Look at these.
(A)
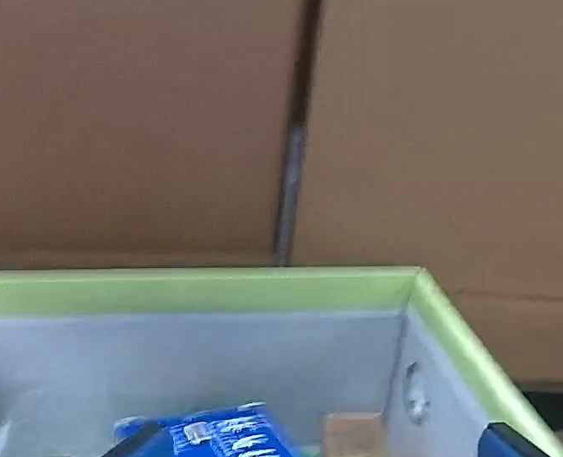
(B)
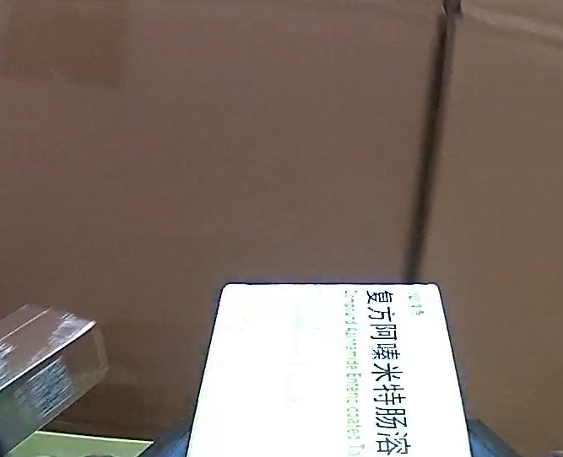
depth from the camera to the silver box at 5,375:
176mm.
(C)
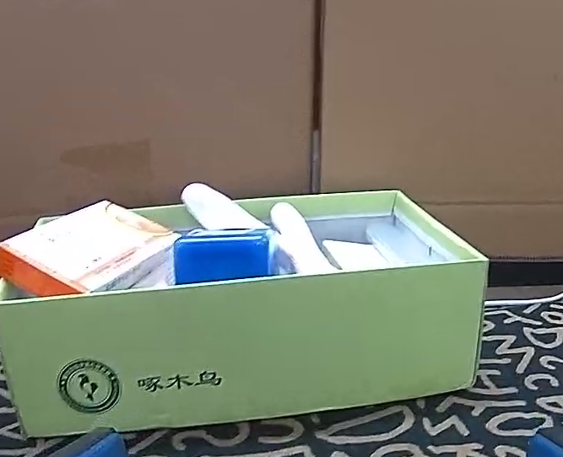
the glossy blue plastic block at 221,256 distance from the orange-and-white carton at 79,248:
85mm.
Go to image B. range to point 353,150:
278mm.
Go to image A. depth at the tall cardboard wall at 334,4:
222mm.
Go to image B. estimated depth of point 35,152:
278mm.
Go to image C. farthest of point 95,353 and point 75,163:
Point 75,163.
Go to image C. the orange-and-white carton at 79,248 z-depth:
354mm.
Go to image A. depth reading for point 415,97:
238mm.
